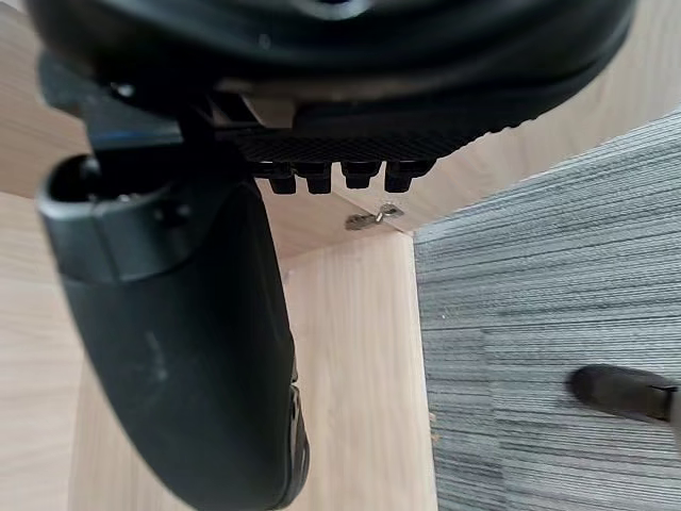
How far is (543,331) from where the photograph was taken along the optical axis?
0.534 metres

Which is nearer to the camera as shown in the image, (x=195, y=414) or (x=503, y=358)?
(x=195, y=414)

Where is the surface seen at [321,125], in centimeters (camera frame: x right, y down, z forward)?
(-0.5, -2.8, 6.6)

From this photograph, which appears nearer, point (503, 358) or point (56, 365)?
point (56, 365)

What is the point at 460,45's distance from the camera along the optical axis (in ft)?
0.160

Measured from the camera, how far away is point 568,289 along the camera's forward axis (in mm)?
523

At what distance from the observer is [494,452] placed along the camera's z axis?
0.546 meters

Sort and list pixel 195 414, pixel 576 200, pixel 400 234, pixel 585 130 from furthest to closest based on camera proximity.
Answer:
pixel 400 234 → pixel 576 200 → pixel 585 130 → pixel 195 414

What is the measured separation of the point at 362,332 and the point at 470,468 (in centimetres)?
30.1

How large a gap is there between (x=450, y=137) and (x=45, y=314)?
59.5 cm

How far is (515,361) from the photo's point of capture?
55.0cm

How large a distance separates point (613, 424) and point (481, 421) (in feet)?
0.620

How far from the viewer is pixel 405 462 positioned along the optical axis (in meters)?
0.560

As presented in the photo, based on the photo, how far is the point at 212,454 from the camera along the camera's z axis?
0.212ft

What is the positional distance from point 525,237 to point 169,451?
627mm

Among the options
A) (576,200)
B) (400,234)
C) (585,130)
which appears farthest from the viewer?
(400,234)

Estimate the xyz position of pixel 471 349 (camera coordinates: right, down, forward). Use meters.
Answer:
(0.235, 0.166, 0.594)

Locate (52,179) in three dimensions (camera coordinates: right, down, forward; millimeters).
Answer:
(-44, -12, 48)

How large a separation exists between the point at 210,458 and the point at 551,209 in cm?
63.6

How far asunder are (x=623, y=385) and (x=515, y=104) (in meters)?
0.564

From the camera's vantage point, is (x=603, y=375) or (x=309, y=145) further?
(x=603, y=375)

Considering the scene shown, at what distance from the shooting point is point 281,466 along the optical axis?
0.254 ft

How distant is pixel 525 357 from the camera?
0.543m
